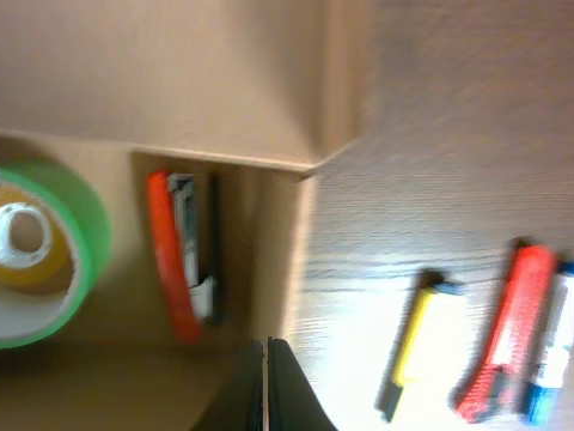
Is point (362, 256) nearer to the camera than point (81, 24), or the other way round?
Point (81, 24).
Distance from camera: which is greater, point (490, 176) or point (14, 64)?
Point (490, 176).
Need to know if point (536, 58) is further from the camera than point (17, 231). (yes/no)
Yes.
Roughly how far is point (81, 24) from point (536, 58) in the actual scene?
About 28 centimeters.
